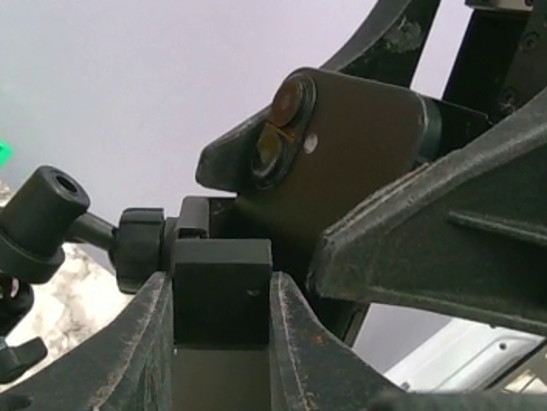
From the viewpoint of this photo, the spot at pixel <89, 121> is 0.701 meters away.
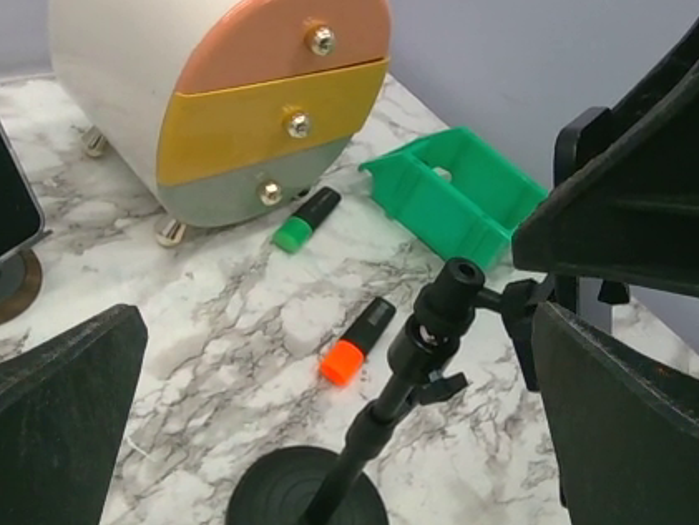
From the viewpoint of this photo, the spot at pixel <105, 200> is 0.583 meters away.
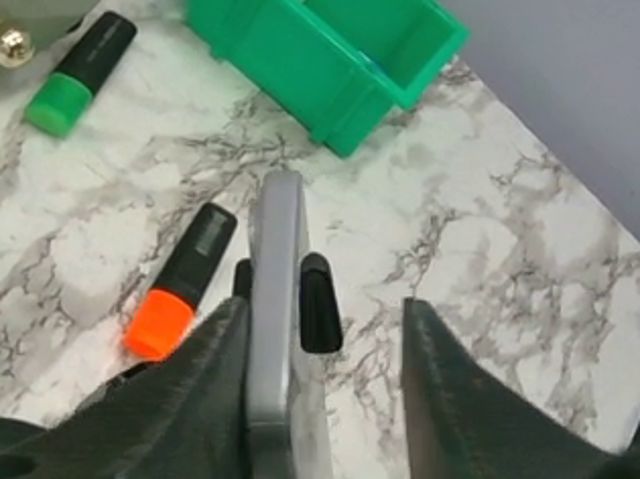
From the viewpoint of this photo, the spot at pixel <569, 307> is 0.599 meters away.
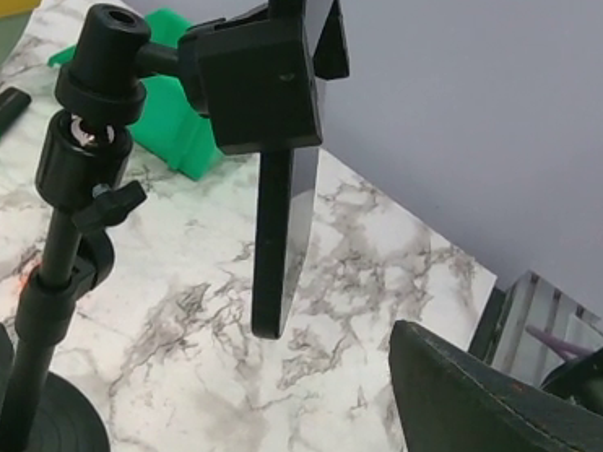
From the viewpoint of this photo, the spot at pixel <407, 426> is 0.137 meters away.
